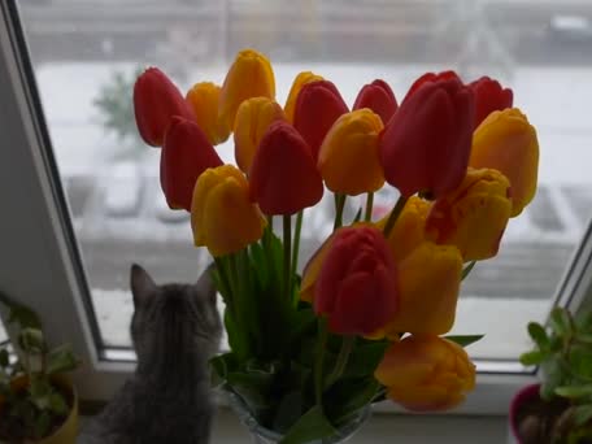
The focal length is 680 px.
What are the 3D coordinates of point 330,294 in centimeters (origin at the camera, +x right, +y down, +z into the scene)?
(2, 4, 33)

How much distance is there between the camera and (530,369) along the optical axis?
853mm

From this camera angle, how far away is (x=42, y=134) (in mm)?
628

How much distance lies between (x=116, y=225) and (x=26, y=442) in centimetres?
27

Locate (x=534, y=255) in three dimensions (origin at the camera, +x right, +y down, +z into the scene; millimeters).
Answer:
(282, 39, 821)

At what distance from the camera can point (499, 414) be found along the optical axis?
88cm

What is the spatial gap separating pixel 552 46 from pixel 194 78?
1.16 feet

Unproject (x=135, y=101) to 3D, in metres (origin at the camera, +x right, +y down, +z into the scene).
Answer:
(-0.09, -0.07, 0.39)

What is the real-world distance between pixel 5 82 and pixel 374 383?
0.38 metres

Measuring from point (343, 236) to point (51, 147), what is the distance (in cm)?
42

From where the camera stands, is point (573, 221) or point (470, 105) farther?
point (573, 221)

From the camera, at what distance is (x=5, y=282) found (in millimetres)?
730

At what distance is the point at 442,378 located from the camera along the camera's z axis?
358 millimetres

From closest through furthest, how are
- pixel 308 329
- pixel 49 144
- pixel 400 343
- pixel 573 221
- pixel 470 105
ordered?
1. pixel 470 105
2. pixel 400 343
3. pixel 308 329
4. pixel 49 144
5. pixel 573 221

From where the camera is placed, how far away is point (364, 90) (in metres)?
0.40

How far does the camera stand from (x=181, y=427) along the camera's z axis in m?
0.69

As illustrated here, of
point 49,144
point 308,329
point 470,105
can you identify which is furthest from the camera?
point 49,144

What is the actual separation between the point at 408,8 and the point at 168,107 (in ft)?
1.09

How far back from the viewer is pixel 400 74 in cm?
69

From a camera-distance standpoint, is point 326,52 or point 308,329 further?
point 326,52

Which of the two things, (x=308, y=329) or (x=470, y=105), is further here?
(x=308, y=329)

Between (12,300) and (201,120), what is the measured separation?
443 millimetres

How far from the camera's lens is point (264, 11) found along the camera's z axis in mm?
635
